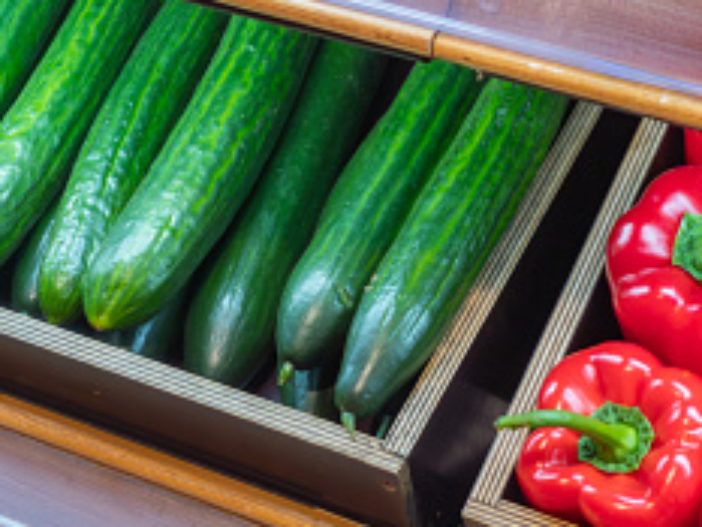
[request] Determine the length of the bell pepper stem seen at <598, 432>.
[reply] About 2.4in.
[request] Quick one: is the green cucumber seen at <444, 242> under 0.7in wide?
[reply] No.
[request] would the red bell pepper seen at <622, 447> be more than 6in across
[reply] No.
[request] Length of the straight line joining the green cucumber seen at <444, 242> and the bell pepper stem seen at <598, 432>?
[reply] About 5.1in.
